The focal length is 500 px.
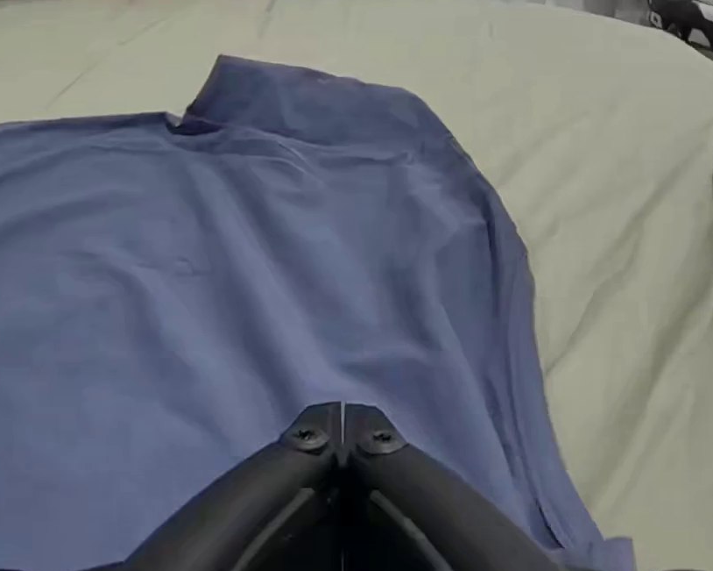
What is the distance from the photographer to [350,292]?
292mm

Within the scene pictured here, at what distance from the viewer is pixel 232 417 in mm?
232

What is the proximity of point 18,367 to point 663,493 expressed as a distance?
0.337m

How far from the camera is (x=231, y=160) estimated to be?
0.368 meters

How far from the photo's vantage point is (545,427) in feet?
0.751

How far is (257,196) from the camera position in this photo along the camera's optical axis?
340 millimetres

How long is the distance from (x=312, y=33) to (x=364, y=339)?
508 millimetres

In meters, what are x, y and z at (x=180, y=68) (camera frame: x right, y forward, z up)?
(-0.201, 0.503, 0.240)

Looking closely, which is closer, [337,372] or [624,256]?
[337,372]

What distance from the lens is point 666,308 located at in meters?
0.285

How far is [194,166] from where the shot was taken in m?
0.365

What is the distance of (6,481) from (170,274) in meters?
0.154

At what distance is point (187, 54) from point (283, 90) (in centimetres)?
23.4

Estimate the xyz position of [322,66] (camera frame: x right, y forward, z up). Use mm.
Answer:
(-38, 520, 245)

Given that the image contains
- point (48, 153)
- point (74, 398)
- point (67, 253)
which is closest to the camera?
point (74, 398)

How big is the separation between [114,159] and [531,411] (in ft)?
1.159

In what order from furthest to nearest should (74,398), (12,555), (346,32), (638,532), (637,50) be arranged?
(637,50) > (346,32) > (74,398) > (638,532) > (12,555)

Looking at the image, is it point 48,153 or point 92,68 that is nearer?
point 48,153

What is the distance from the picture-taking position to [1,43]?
560mm

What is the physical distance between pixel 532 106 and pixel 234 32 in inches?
16.05

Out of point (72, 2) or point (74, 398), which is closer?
point (74, 398)

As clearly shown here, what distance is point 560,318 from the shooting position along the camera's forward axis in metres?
0.281

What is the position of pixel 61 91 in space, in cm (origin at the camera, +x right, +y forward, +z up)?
(-32.4, 45.1, 19.9)
